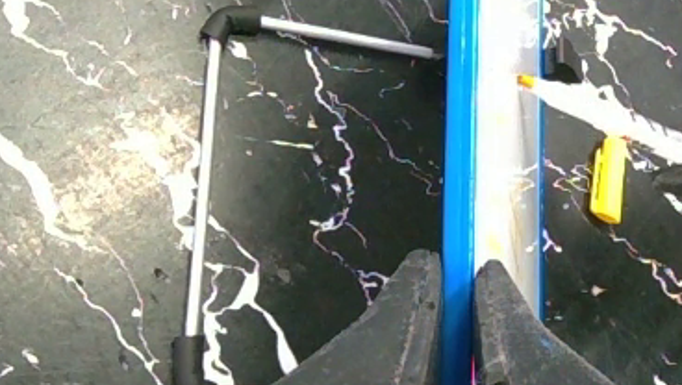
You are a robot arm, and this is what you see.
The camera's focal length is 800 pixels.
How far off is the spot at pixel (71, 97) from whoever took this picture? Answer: Roughly 31.8 cm.
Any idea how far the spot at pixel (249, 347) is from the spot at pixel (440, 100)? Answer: Roughly 13.6 cm.
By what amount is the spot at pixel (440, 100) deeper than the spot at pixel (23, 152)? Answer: Roughly 5.3 cm.
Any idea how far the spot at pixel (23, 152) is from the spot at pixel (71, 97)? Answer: Roughly 2.7 cm.
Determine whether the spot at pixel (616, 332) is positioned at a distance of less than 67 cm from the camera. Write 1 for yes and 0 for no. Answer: 1
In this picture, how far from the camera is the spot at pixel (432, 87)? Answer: Roughly 36.4 cm.
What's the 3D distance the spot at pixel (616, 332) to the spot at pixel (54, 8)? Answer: Roughly 28.0 cm.
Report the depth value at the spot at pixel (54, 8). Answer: Roughly 32.1 cm.
